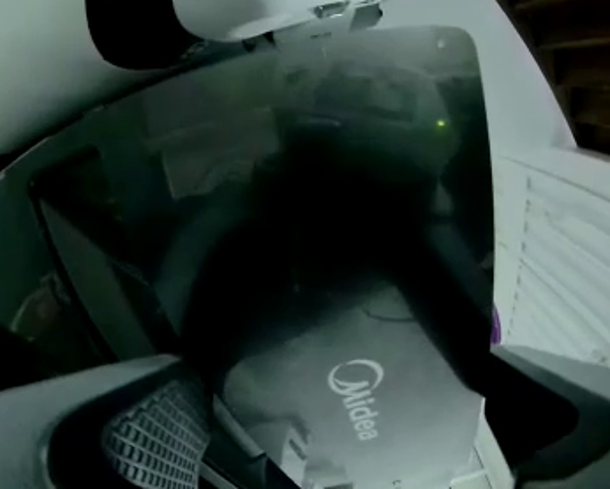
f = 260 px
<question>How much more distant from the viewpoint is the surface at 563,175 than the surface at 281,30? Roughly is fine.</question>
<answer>Around 56 cm.</answer>
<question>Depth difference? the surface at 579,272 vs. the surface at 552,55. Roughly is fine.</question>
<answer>Around 64 cm.</answer>
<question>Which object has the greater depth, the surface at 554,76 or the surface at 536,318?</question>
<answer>The surface at 536,318.</answer>
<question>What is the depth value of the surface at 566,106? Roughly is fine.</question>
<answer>Around 106 cm.</answer>
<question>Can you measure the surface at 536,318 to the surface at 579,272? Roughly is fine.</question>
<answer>Around 103 cm.</answer>
